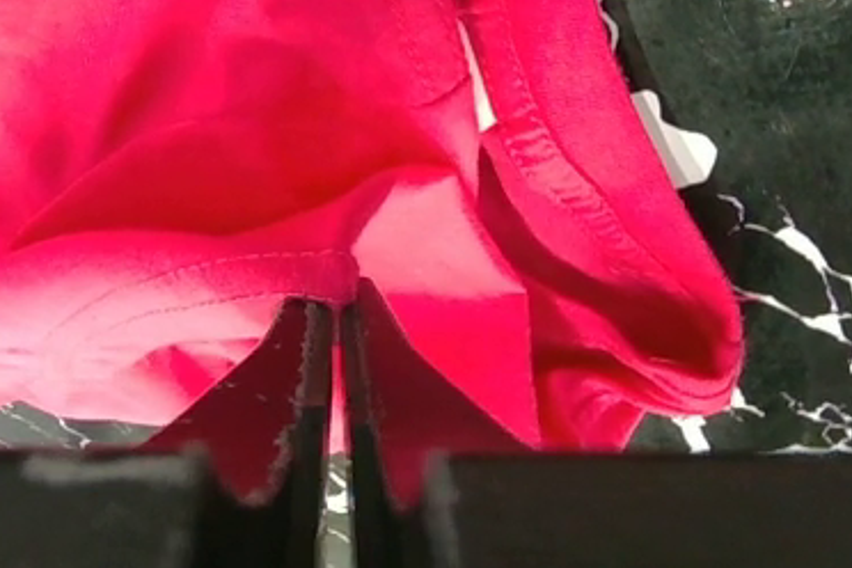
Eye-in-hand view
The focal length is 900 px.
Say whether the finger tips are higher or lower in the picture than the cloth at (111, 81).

The finger tips are lower in the picture.

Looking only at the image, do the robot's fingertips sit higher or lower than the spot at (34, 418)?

The robot's fingertips are higher in the image.

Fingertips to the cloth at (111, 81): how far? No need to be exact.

10 cm in a straight line.

